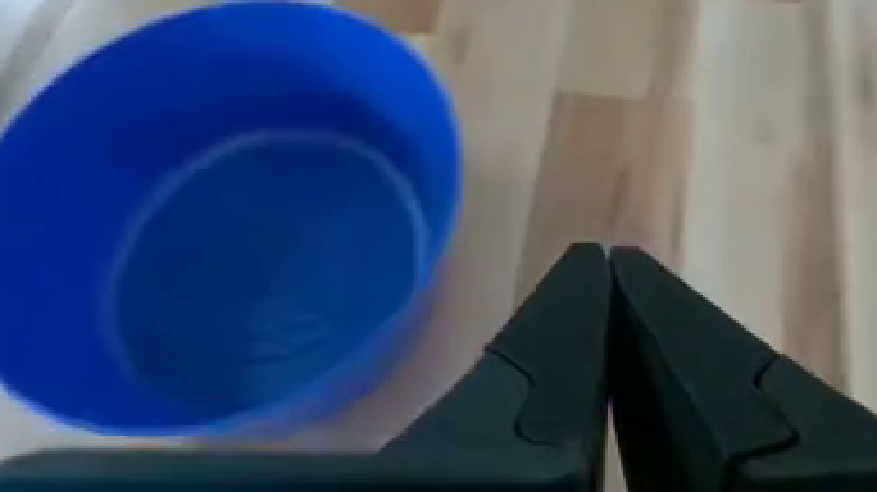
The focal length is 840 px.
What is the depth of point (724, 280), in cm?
22.1
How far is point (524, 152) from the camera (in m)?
0.247
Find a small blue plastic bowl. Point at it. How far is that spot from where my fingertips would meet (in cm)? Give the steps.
Where the fingertips would meet: at (618, 295), depth ≈ 11.0 cm
Small blue plastic bowl: at (208, 219), depth ≈ 23.6 cm
Ahead = object depth - fingertip depth = 23.6 - 11.0 = 12.6 cm
Right of the fingertips ≈ -10.5 cm
Down from the fingertips ≈ 0.1 cm
Straight-line distance = √(ahead² + right² + down²) = √(12.6² + (-10.5)² + 0.1²) = 16.4 cm
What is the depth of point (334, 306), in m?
0.220
